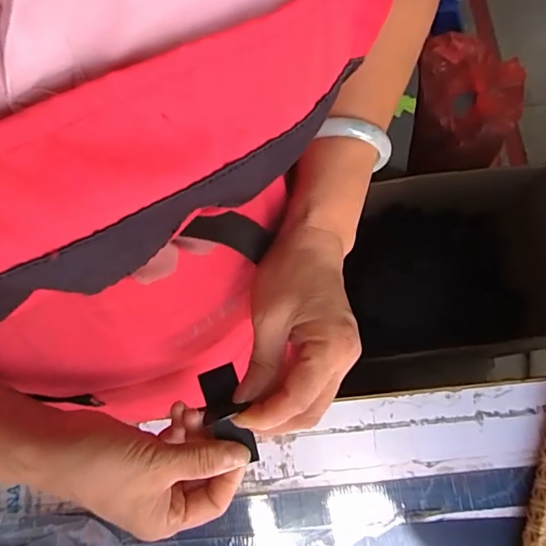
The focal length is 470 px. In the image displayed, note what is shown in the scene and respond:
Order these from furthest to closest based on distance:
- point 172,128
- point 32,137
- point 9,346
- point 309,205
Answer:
point 309,205, point 9,346, point 172,128, point 32,137

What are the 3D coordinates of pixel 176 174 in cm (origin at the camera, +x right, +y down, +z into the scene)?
(-3.9, -3.9, 18.7)

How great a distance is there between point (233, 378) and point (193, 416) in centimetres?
4.1

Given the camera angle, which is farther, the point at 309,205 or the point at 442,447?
the point at 442,447

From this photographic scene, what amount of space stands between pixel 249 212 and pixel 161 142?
116 millimetres

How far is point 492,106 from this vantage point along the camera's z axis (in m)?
1.135

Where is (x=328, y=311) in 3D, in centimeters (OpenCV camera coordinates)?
(3.1, 2.3, 27.2)

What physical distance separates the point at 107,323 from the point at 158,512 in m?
0.122

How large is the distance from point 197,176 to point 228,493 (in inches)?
8.42

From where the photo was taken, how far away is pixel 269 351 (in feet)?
0.937

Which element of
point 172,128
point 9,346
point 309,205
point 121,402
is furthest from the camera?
point 121,402

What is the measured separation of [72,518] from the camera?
46.4 cm

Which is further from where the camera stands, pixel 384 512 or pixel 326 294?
pixel 384 512

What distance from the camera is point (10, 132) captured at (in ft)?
0.496

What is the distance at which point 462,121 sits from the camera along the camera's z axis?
44.88 inches

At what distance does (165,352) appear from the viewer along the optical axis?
0.316 metres

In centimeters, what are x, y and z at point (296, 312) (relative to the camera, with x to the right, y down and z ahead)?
(1.3, 2.4, 27.5)

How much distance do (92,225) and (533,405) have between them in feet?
1.770

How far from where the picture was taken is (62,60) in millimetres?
158

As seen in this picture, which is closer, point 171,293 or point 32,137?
point 32,137

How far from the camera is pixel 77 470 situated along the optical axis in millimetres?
260

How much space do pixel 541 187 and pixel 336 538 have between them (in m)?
0.895

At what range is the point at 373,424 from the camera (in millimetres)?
520
